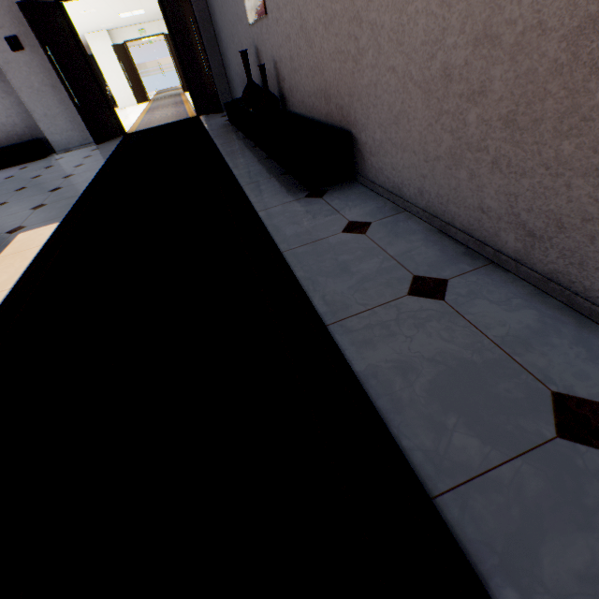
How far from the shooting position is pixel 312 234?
2072 millimetres

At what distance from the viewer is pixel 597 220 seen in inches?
41.4

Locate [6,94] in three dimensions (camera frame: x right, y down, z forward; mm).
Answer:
(-6429, -4501, 6562)

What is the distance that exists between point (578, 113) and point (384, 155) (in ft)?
4.15

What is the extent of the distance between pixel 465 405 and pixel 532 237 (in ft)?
2.72

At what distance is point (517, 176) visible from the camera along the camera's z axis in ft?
4.18

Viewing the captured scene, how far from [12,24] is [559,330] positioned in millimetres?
9693

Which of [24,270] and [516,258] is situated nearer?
[516,258]

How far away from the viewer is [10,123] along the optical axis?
6848mm

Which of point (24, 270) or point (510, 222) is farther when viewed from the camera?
point (24, 270)

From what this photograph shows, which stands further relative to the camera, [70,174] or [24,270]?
[70,174]

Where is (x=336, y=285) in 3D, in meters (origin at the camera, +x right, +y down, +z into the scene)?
(0.20, -0.07, 1.60)

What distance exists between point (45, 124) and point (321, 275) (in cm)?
862

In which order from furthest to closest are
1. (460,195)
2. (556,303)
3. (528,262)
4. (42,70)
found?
(42,70)
(460,195)
(528,262)
(556,303)

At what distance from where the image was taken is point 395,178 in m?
2.12

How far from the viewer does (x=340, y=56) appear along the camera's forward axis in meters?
2.25

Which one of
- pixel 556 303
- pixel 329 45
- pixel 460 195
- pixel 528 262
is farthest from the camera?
pixel 329 45

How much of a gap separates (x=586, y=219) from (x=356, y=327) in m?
0.93

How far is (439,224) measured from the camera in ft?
5.98

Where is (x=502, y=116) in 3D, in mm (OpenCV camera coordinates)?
(844, -762, 1247)

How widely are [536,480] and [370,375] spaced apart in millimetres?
544

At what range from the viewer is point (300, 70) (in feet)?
9.91

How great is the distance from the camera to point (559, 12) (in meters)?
0.96
